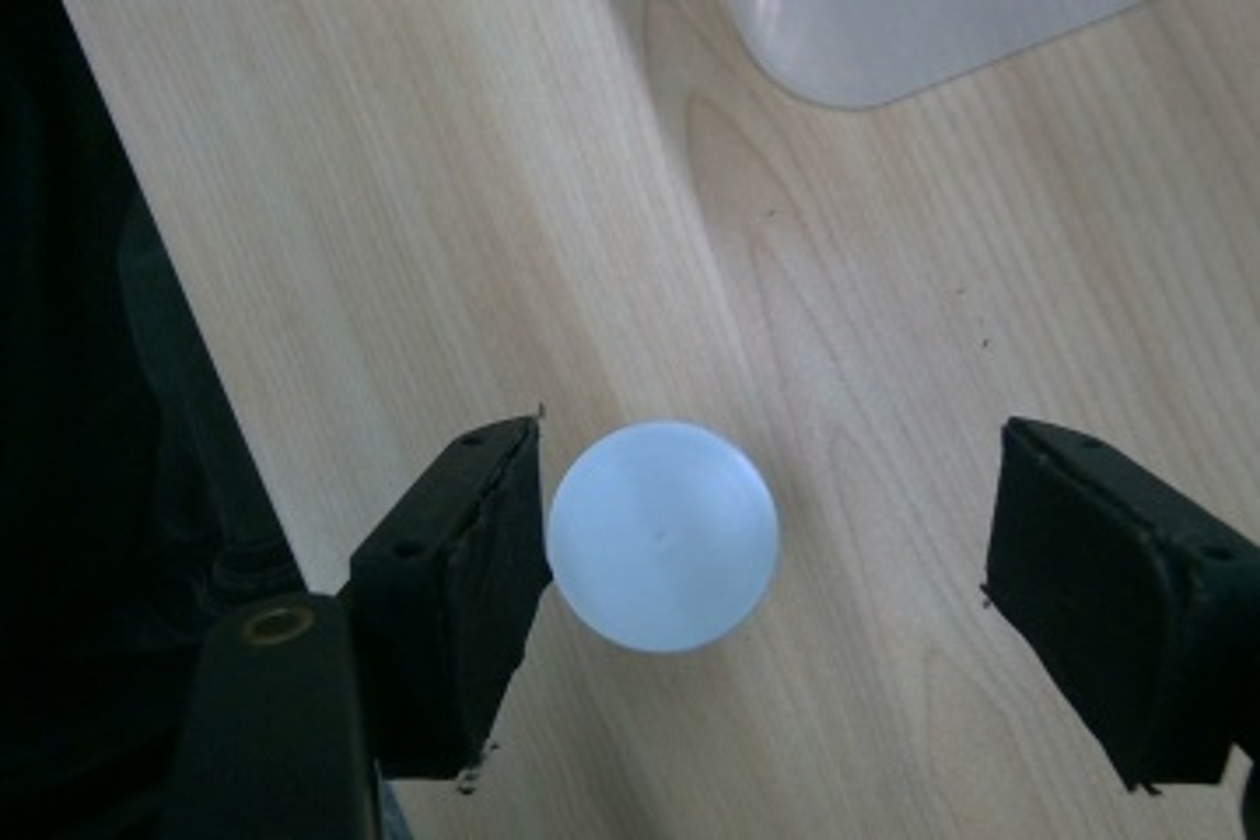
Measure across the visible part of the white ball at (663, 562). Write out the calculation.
Actual size ≈ 3.8 cm
Edge pixels: (663, 425), (663, 649)
Apparent size = 649 − 425 = 224 px
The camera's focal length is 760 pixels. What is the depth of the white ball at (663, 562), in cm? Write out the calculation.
Depth = focal length × actual size / apparent size = 760 × 3.8 / 224 = 12.9 cm
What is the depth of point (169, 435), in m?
0.273
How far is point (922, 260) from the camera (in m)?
0.186
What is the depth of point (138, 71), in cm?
18.5
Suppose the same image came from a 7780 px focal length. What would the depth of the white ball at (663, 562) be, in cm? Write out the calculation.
Depth = focal length × actual size / apparent size = 7780 × 3.8 / 224 = 132.0 cm
